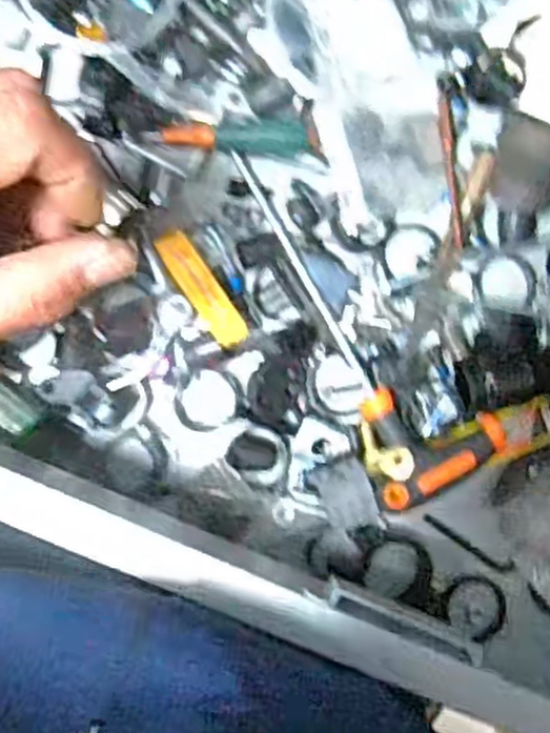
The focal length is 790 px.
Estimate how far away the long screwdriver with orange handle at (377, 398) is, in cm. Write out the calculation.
Edge pixels: (251, 157), (383, 447)
Physical span ≈ 16.5 cm
Span in the image = √((383 - 251)² + (447 - 157)²) = 319 px
Depth = focal length × physical span / span in the image = 790 × 16.5 / 319 = 40.9 cm
